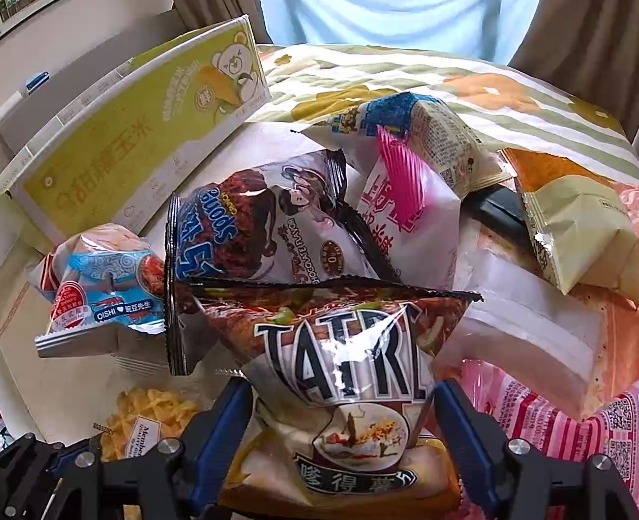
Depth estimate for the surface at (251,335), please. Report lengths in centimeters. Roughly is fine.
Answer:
~10 cm
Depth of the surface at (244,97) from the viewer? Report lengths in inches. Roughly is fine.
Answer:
~13 in
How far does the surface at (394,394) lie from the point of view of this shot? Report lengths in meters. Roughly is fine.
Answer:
~0.08 m
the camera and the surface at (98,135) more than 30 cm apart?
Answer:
no
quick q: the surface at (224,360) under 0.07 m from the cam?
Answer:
no
